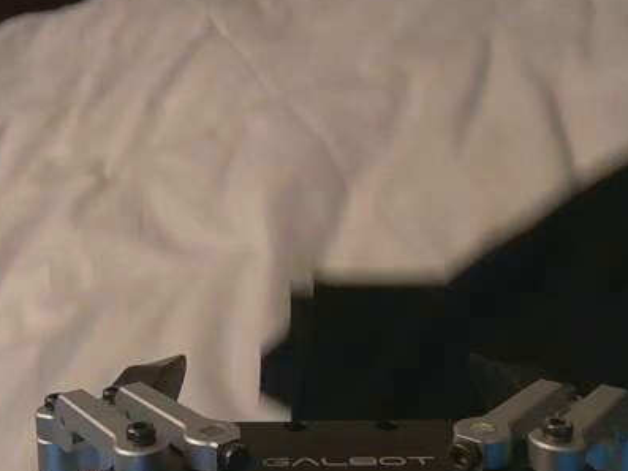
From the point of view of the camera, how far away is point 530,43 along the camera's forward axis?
0.539 m

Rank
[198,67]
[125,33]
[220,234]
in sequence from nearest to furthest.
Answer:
[220,234] < [198,67] < [125,33]

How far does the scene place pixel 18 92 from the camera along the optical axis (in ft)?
2.820

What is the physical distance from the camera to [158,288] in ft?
1.225

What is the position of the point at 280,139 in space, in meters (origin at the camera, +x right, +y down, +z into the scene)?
(-0.025, -0.073, 0.474)

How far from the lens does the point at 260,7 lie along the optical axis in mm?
911

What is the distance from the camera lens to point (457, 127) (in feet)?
1.466

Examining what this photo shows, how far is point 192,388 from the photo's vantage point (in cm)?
30.3

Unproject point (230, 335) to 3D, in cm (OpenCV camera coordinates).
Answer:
(-4.4, 5.3, 32.8)

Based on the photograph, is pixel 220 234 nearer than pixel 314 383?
No

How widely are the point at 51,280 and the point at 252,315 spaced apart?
0.516 feet

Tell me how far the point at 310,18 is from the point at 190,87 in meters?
0.199

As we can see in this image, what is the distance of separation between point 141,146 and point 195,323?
28.8 centimetres

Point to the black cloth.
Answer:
(611, 278)

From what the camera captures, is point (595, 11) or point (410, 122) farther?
point (595, 11)

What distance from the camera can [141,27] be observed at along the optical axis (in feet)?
3.174

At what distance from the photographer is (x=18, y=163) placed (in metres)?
0.628

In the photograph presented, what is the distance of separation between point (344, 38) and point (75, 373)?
46.0 cm
